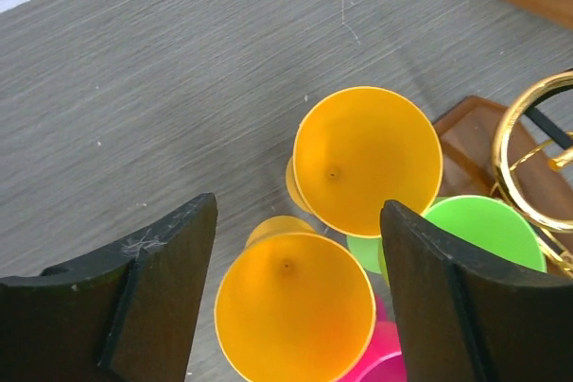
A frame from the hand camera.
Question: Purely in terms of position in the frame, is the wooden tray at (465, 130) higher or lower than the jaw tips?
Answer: Higher

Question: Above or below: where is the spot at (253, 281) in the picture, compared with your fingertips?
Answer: Below

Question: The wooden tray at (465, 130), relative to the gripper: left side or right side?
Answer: right

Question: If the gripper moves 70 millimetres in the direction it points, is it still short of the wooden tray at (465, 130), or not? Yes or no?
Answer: Yes

